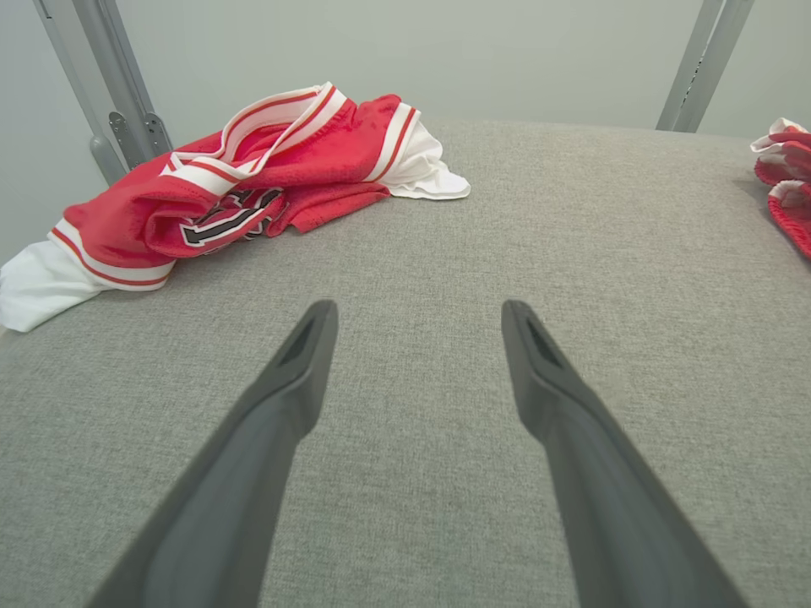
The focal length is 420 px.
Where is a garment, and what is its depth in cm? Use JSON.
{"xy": [314, 154], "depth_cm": 29.5}
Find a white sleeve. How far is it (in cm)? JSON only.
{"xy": [47, 284], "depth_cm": 24.5}
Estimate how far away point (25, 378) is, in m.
0.212
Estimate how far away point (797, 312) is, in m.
0.228
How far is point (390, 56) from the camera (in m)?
0.703
